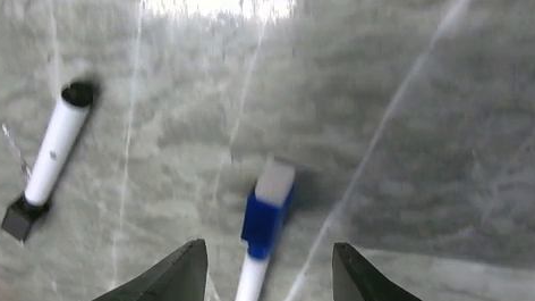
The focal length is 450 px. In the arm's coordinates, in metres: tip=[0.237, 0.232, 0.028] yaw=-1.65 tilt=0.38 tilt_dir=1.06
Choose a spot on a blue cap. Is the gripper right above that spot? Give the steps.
Blue cap: pixel (260, 251)
Going straight down, the gripper lands at: (270, 245)
Gap right in the image: about -0.005 m
Gap up in the image: about -0.006 m
Image right, in the arm's axes = (cos(yaw), sin(yaw)) = (cos(-1.65), sin(-1.65)) = (-0.079, -0.997)
Image up, in the arm's axes = (-sin(yaw), cos(yaw)) = (0.997, -0.079)
Move = gap right * image right + gap up * image up = -0.005 * (-0.079, -0.997) + (-0.006) * (0.997, -0.079) = (-0.006, 0.005) m
New position = tip + move = (0.237, 0.232) + (-0.006, 0.005) = (0.231, 0.237) m
Length of the move = sqrt((-0.006)^2 + 0.005^2) = 0.008 m
Lined up (within 0.02 m)? 0.008 < 0.02, so yes
